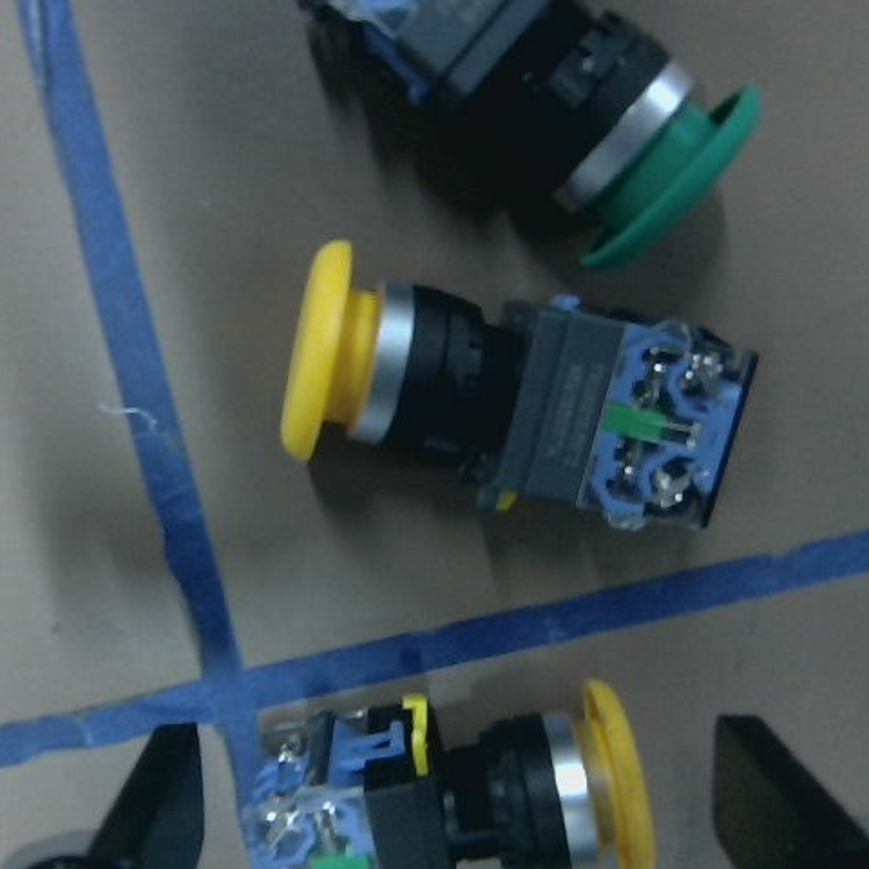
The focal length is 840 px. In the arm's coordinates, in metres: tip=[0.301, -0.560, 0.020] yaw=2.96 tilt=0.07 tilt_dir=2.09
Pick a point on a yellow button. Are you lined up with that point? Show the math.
Yellow button: at (524, 797)
Where the gripper would land: (438, 684)
Gap right in the picture ≈ 0.014 m
Gap up in the picture ≈ -0.010 m
Picture right, in the arm's axes = (cos(yaw), sin(yaw)) = (cos(2.96), sin(2.96)) = (-0.984, 0.181)
Picture up, in the arm's axes = (-sin(yaw), cos(yaw)) = (-0.181, -0.984)
Move = gap right × picture right + gap up × picture up = 0.014 × (-0.984, 0.181) + (-0.010) × (-0.181, -0.984) = (-0.012, 0.012) m
Target = tip + move = (0.301, -0.560) + (-0.012, 0.012) = (0.289, -0.548) m
Length of the move = √((-0.012)² + 0.012²) = 0.017 m
Lined up (within 0.02 m)? 0.017 < 0.02, so yes
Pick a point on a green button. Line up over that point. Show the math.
Green button: at (596, 107)
Where the gripper would land: (438, 684)
Gap right in the picture ≈ 0.023 m
Gap up in the picture ≈ 0.111 m
Picture right, in the arm's axes = (cos(yaw), sin(yaw)) = (cos(2.96), sin(2.96)) = (-0.984, 0.181)
Picture up, in the arm's axes = (-sin(yaw), cos(yaw)) = (-0.181, -0.984)
Move = gap right × picture right + gap up × picture up = 0.023 × (-0.984, 0.181) + 0.111 × (-0.181, -0.984) = (-0.043, -0.105) m
Target = tip + move = (0.301, -0.560) + (-0.043, -0.105) = (0.258, -0.665) m
Length of the move = √((-0.043)² + (-0.105)²) = 0.113 m
Lined up before moving (within 0.02 m)? 0.113 ≥ 0.02, so no
